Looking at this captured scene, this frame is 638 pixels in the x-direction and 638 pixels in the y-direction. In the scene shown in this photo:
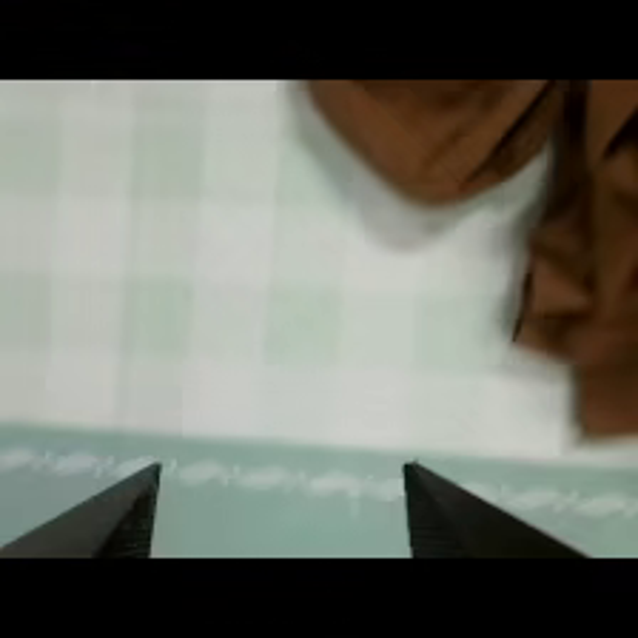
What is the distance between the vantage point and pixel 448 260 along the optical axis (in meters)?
0.353

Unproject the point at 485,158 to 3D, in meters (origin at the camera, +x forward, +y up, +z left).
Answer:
(0.328, 0.099, -0.104)

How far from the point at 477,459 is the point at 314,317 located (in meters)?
0.117

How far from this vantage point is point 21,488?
37.2 centimetres

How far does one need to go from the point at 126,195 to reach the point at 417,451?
0.705ft

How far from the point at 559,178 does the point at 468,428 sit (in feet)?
0.464

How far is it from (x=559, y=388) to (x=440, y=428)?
0.067 meters

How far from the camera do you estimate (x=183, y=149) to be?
1.180 ft

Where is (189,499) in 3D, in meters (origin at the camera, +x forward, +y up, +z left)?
(0.365, -0.081, 0.049)

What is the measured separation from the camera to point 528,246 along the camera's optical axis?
348mm

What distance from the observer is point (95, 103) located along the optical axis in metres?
0.358

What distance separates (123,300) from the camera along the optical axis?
36.8cm

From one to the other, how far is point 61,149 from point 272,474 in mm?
217

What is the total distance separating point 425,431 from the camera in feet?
1.168

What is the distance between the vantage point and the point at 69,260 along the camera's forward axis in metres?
0.371

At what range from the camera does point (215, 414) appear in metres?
0.365

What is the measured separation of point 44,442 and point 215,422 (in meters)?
0.099

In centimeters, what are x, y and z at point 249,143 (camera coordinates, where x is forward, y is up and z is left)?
(35.7, 11.5, 1.5)
